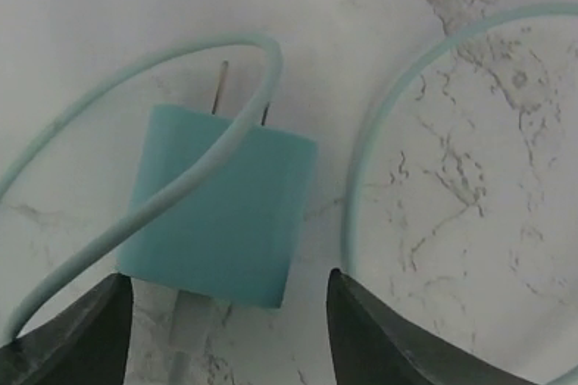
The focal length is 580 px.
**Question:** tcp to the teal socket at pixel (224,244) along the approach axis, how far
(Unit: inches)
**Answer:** 0.3 in

